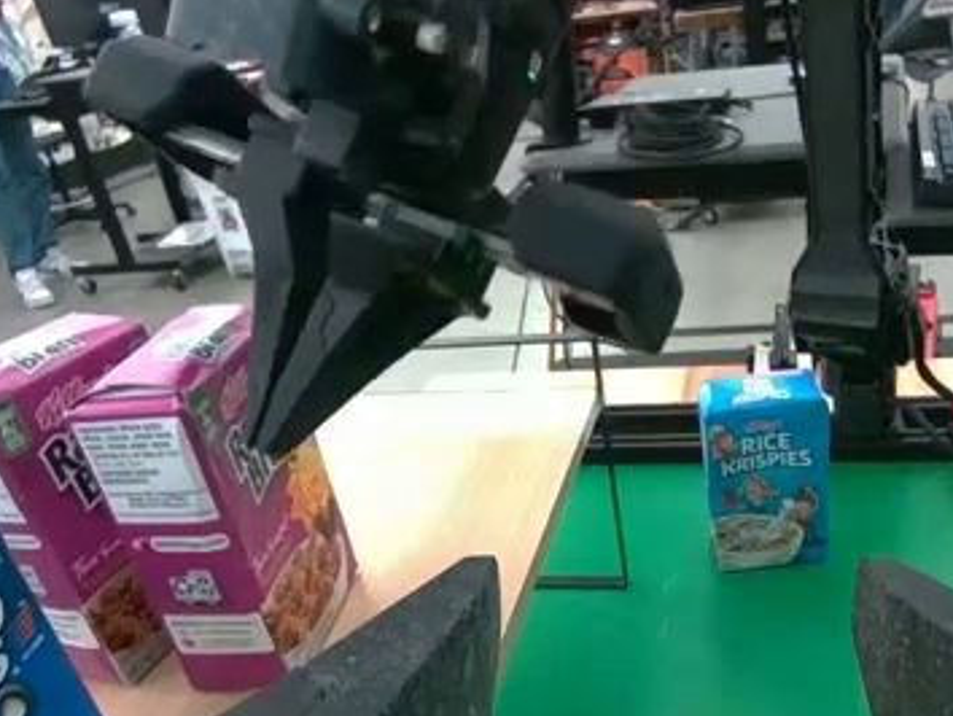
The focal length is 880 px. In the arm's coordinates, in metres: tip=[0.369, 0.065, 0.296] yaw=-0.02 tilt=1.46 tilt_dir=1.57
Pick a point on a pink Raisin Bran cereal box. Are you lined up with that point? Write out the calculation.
Pink Raisin Bran cereal box: at (230, 515)
Going straight down, the gripper lands: below the image
Offset right in the image ≈ -0.138 m
Offset up in the image ≈ 0.149 m
Image right, in the arm's axes = (cos(yaw), sin(yaw)) = (cos(-0.02), sin(-0.02)) = (1.000, -0.020)
Image up, in the arm's axes = (-sin(yaw), cos(yaw)) = (0.020, 1.000)
Move = offset right × image right + offset up × image up = -0.138 × (1.000, -0.020) + 0.149 × (0.020, 1.000) = (-0.135, 0.152) m
Target = tip + move = (0.369, 0.065) + (-0.135, 0.152) = (0.234, 0.217) m
Distance to move = √((-0.135)² + 0.152²) = 0.203 m
Lined up (within 0.02 m)? 0.203 ≥ 0.02, so no
